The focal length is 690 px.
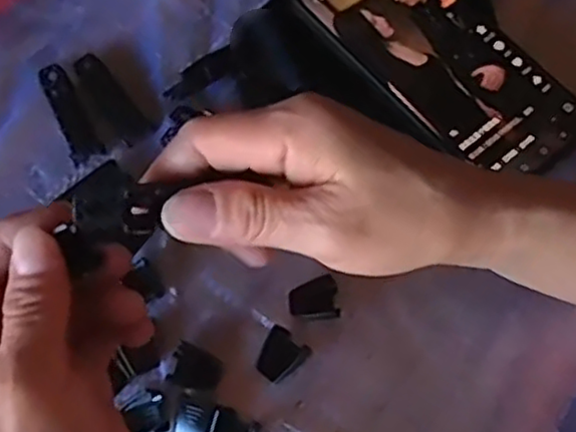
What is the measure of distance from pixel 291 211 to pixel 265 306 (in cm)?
11.0

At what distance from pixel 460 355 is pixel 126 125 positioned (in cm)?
21.1

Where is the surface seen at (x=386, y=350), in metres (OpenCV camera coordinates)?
(0.046, 0.062, 0.315)

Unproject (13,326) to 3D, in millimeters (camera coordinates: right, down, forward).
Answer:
(-87, 35, 218)

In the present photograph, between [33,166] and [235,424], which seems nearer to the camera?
[235,424]

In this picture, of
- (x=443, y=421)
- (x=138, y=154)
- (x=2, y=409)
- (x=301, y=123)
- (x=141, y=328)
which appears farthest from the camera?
(x=138, y=154)

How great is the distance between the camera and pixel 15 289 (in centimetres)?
22.7

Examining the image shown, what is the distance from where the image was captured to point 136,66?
390 millimetres

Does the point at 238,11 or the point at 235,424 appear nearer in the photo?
the point at 235,424

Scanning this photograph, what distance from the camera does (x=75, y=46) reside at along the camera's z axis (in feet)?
1.315

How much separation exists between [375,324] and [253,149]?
0.127 m

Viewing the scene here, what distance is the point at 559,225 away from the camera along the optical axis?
0.820ft

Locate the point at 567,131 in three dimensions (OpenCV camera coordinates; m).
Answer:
(0.144, -0.044, 0.351)

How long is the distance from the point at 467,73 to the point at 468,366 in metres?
0.154

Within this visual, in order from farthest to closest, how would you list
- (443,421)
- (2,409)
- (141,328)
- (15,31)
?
1. (15,31)
2. (443,421)
3. (141,328)
4. (2,409)

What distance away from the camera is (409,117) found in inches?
13.76

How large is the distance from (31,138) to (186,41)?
0.334 ft

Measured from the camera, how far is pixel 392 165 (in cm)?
22.8

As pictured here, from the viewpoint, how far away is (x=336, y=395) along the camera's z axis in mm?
306

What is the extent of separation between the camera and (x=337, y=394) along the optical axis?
30.6cm

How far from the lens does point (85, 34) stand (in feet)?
1.331

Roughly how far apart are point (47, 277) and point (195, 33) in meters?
0.214

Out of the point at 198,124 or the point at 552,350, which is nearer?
the point at 198,124
